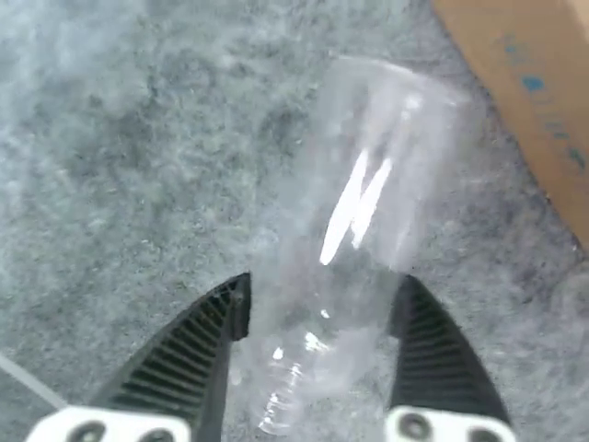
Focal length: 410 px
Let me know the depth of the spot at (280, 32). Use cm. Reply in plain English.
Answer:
The spot at (280, 32) is at a depth of 13.4 cm.
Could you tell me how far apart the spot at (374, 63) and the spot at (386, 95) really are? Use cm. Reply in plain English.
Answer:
The vector from the spot at (374, 63) to the spot at (386, 95) has a length of 1.1 cm.
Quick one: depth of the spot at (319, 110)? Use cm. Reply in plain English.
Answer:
The image puts the spot at (319, 110) at a depth of 13.6 cm.
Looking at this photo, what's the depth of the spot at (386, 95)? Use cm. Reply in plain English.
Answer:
The depth of the spot at (386, 95) is 13.4 cm.
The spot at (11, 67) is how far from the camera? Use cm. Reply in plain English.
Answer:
The spot at (11, 67) has a depth from the camera of 13.4 cm.
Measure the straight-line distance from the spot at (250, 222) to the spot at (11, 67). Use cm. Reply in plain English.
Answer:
The Euclidean distance from the spot at (250, 222) to the spot at (11, 67) measures 9.2 cm.
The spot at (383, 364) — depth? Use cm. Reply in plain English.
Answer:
Relative to the camera, the spot at (383, 364) sits at a depth of 15.3 cm.
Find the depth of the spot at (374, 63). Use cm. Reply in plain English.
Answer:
The camera sees the spot at (374, 63) at a depth of 13.3 cm.
